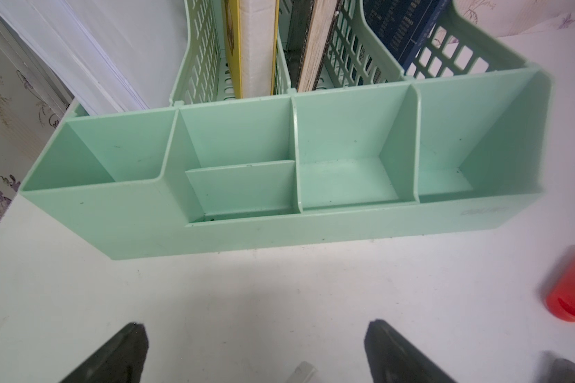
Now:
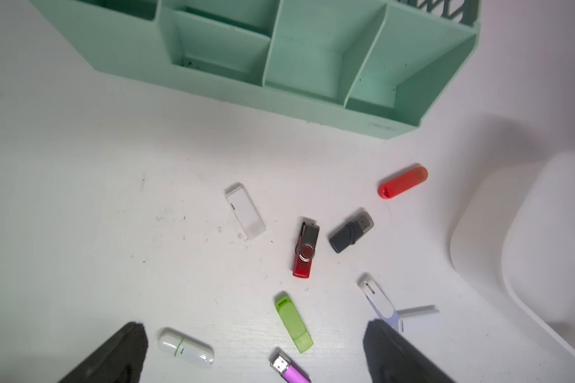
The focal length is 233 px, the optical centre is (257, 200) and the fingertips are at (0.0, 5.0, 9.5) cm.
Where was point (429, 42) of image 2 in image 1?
[481, 103]
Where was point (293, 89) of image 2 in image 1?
[340, 205]
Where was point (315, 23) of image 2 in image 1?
[338, 136]
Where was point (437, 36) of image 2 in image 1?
[489, 92]
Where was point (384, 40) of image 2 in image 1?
[426, 121]
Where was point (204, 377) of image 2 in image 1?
out of view
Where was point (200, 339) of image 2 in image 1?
out of view
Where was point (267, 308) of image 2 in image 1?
out of view
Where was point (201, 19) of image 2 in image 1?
[214, 168]
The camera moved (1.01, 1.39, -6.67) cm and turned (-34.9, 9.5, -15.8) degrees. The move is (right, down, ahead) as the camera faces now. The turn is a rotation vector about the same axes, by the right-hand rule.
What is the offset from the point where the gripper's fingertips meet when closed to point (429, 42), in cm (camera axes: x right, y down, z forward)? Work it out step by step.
Same point in image 1: (481, 103)
Lens distortion: small
With the camera's turn undone = (481, 103) rotated by (34.9, -9.5, 15.8) degrees = (536, -6)
Shift in x = 536 - 429 = 107 px
Pixels from centre = 536 - 257 = 279 px
Depth = (focal length · move right - pixels from centre · move ahead) / shift = (233 · 1.01 - 279 · (-6.67)) / 107 = (235.33 - (-1860.93)) / 107 = 2096.26 / 107 = 19.6 cm
Right of the camera ≈ 14.5 cm
Down from the camera ≈ -12.5 cm
From the fingertips = (right, down, depth) - fingertips = (14.5, -12.5, 19.6) - (0.0, 5.0, 9.5) = (14.5, -17.5, 10.1) cm
Between the fingers? no
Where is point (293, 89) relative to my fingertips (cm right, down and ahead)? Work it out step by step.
Same point in image 1: (340, 205)
Lens distortion: small
With the camera's turn undone = (340, 205) rotated by (34.9, -9.5, 15.8) degrees = (324, 73)
Shift in x = 324 - 293 = 31 px
Pixels from centre = 324 - 257 = 67 px
Depth = (focal length · move right - pixels from centre · move ahead) / shift = (233 · 1.01 - 67 · (-6.67)) / 31 = (235.33 - (-446.89)) / 31 = 682.22 / 31 = 22.0 cm
Right of the camera ≈ 3.4 cm
Down from the camera ≈ -9.9 cm
From the fingertips = (right, down, depth) - fingertips = (3.4, -9.9, 22.0) - (0.0, 5.0, 9.5) = (3.4, -14.9, 12.5) cm
Between the fingers? no
